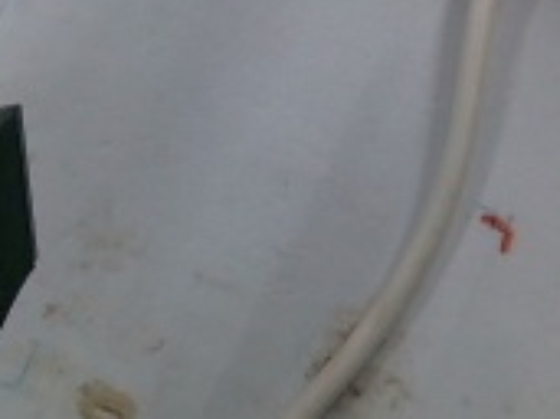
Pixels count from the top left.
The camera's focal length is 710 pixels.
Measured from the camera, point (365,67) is 20 centimeters away.
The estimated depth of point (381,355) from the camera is 19 centimeters.
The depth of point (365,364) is 19 centimeters.
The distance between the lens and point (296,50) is 20 centimeters.
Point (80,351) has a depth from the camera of 19 centimeters.
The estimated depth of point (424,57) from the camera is 20 centimeters.
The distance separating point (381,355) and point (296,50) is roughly 8 centimeters.
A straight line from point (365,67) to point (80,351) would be 11 centimeters long.
